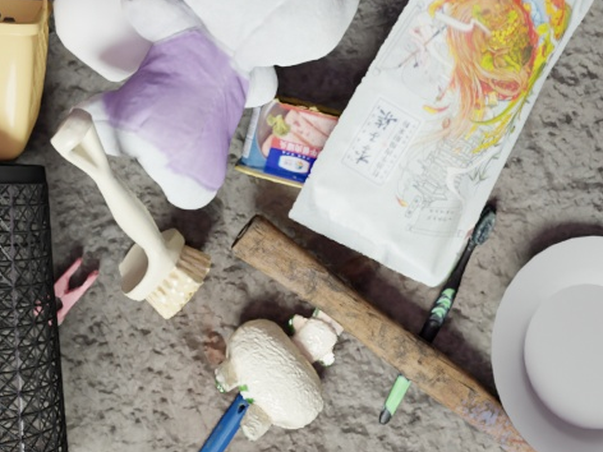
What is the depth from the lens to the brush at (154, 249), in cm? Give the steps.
Edge pixels: (51, 138), (188, 301)
True size across the view ~ 13.9 cm
Size in pixels = sqrt((188 - 51)**2 + (301 - 138)**2) = 213 px
Focal length ~ 1170 px
Depth = focal length * true size / size in pixels = 1170 * 13.9 / 213 = 76.4 cm
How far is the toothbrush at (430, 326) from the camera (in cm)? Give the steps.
Edge pixels: (495, 202), (383, 423)
True size across the view ~ 18.5 cm
Size in pixels = sqrt((495 - 383)**2 + (423 - 202)**2) = 248 px
Depth = focal length * true size / size in pixels = 1170 * 18.5 / 248 = 87.3 cm
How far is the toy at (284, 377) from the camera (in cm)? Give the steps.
Edge pixels: (256, 319), (256, 440)
True size across the view ~ 9.0 cm
Size in pixels = 440 - 319 = 121 px
Depth = focal length * true size / size in pixels = 1170 * 9.0 / 121 = 87.0 cm
